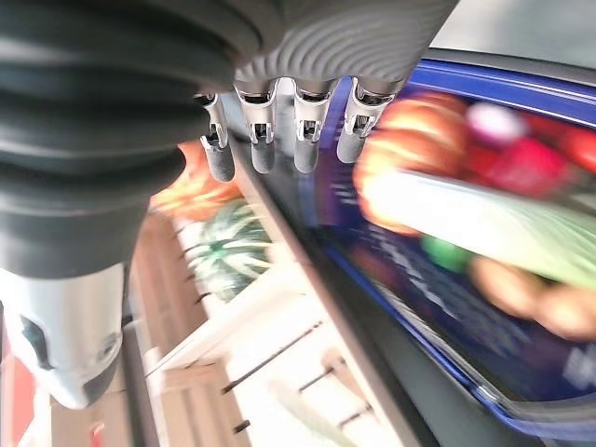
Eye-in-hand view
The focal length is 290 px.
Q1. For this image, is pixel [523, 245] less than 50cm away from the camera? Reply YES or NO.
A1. YES.

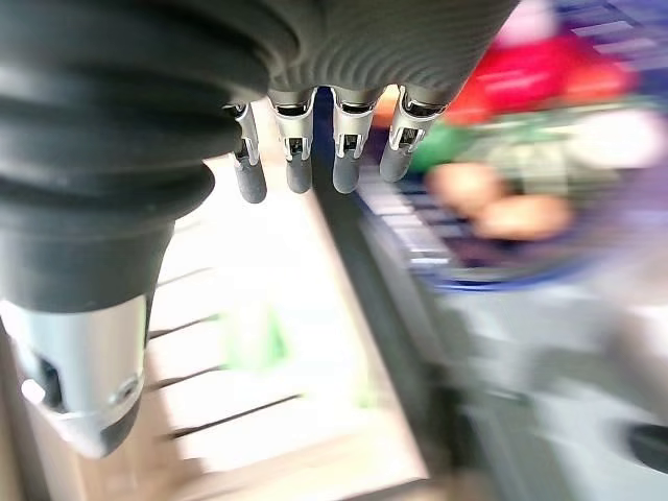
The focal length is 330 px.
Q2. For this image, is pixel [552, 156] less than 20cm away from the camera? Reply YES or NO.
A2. NO.

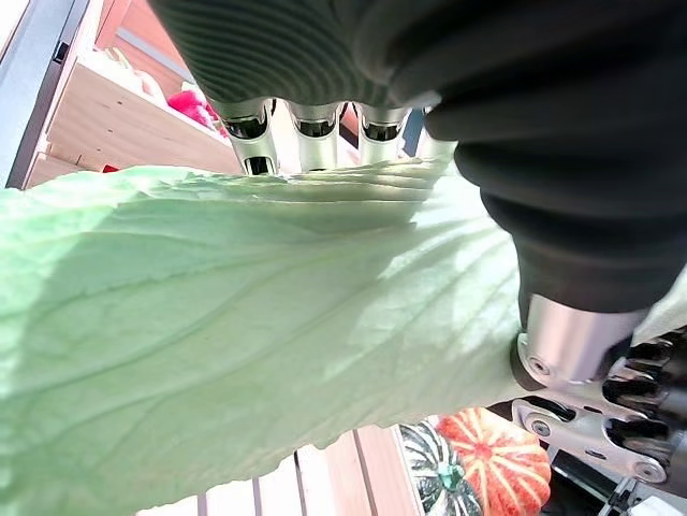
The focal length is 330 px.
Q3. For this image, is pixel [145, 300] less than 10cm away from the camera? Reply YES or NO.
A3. YES.

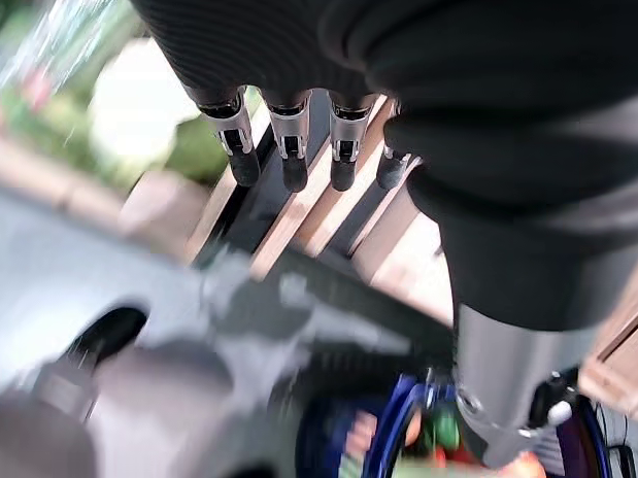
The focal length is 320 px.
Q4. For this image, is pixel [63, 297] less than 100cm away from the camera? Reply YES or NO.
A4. YES.

